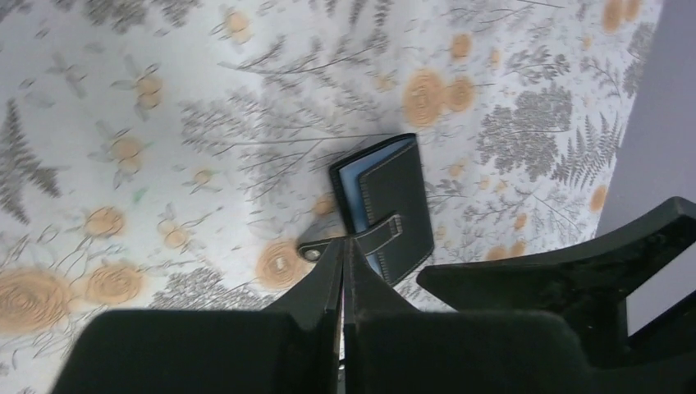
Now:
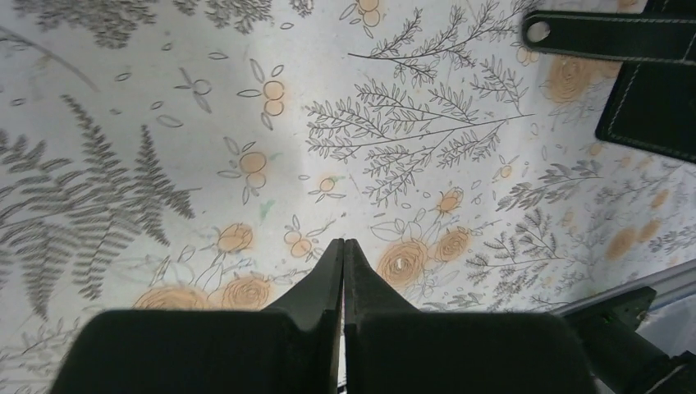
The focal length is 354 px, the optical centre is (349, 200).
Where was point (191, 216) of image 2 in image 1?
[57, 195]
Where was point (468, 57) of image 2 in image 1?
[328, 79]
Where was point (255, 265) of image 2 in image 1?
[126, 253]
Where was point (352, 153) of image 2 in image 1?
[225, 151]
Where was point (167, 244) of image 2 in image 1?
[27, 222]
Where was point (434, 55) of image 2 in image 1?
[297, 74]
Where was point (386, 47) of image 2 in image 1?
[254, 62]
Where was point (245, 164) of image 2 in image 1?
[118, 150]
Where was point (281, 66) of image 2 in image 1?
[156, 65]
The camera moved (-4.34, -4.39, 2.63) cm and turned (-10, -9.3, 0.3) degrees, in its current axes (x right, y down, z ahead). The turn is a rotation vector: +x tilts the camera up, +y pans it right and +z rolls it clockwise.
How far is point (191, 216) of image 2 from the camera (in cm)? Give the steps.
In image 1: (57, 195)
Lens distortion: small
With the camera's turn undone = (57, 195) rotated by (10, 9.3, -0.3) degrees = (139, 138)
Disparity in y = 138 - 216 = -78 px
Pixels from centre = 138 - 200 = -62 px
Depth = (focal length * move down - pixels from centre * move ahead) / disparity = (354 * (-4.39) - (-62) * 2.63) / (-78) = (-1554.06 - (-163.06)) / (-78) = -1391 / (-78) = 17.8 cm
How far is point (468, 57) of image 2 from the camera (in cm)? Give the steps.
In image 1: (328, 79)
Lens distortion: small
With the camera's turn undone = (328, 79) rotated by (10, 9.3, -0.3) degrees = (386, 4)
Disparity in x = 386 - 468 = -82 px
Pixels from centre = 386 - 349 = 37 px
Depth = (focal length * move right - pixels from centre * move ahead) / disparity = (354 * (-4.34) - 37 * 2.63) / (-82) = (-1536.36 - 97.31) / (-82) = -1633.67 / (-82) = 19.9 cm
